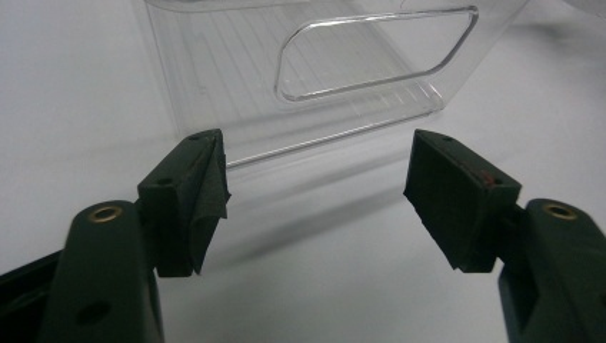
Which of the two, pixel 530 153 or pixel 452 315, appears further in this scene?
pixel 530 153

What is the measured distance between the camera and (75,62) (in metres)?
0.160

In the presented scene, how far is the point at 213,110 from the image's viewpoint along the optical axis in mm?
159

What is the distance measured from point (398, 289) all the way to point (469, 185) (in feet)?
0.221

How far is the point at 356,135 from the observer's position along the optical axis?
0.169 metres

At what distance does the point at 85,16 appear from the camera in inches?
7.05

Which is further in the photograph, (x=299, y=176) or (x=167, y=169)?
(x=299, y=176)

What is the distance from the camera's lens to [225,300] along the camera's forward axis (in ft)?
0.376

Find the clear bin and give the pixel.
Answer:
(308, 73)

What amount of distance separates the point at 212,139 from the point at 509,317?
0.090m

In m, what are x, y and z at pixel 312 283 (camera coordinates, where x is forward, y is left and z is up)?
(0.124, -0.004, -0.045)

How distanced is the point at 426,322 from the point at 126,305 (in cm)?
11.4

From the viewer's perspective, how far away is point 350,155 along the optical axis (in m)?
0.161

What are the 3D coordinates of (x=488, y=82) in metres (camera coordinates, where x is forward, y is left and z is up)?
(0.219, -0.131, 0.064)

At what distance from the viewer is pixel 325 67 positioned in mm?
193

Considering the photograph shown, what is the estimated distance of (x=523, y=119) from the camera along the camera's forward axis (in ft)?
0.666

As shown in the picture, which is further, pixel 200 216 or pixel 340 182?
pixel 340 182

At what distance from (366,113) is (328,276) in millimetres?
96
